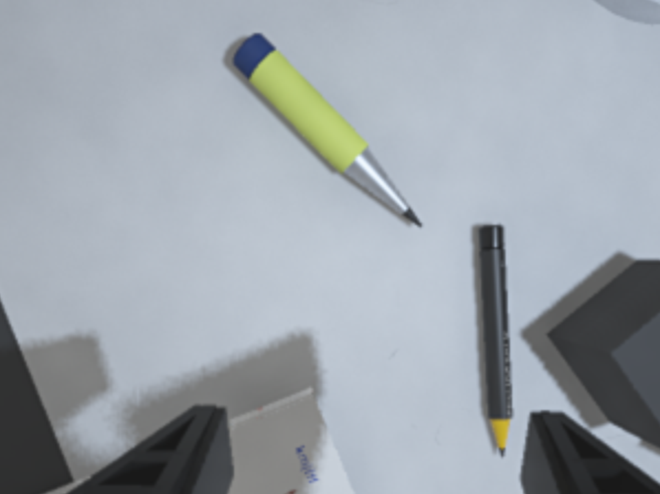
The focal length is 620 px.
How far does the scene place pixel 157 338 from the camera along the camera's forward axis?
8.80 inches

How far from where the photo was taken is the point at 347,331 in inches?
9.03

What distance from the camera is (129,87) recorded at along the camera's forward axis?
22.4 centimetres

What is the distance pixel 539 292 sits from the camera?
236 mm

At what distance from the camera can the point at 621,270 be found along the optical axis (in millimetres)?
239

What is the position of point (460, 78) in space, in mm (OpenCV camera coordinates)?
(49, -61, 234)

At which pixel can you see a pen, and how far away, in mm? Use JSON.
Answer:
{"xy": [495, 329], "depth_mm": 225}

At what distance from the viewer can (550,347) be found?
0.775 ft

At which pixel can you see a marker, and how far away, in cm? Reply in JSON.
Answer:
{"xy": [316, 120], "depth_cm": 21.6}

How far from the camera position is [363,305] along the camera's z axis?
0.230 m

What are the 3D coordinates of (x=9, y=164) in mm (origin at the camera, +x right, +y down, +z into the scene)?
(-106, -26, 220)

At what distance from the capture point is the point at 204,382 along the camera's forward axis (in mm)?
225
